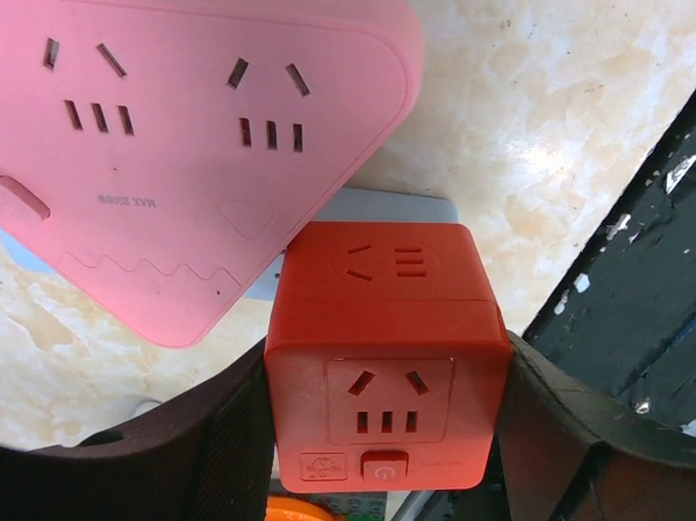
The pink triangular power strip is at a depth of 121 mm.
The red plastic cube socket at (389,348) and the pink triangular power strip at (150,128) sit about 79 mm from each other.
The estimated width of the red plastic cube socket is 57 mm.
